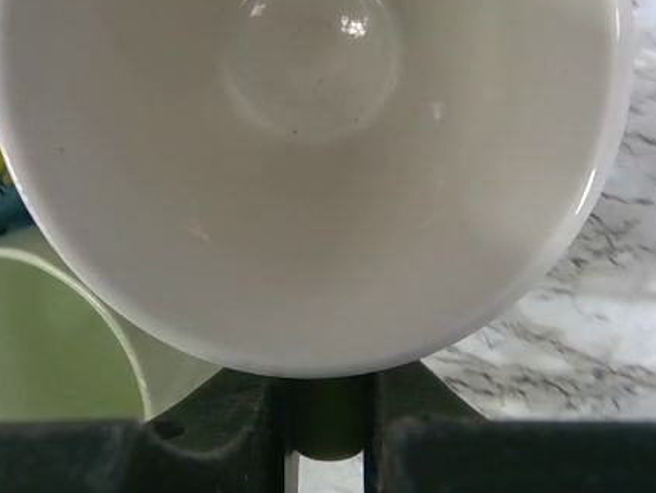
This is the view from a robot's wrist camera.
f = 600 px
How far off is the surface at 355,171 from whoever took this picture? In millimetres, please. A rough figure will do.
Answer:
123 millimetres
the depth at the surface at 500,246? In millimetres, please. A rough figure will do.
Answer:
93 millimetres
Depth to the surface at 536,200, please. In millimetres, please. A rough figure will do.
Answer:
91 millimetres
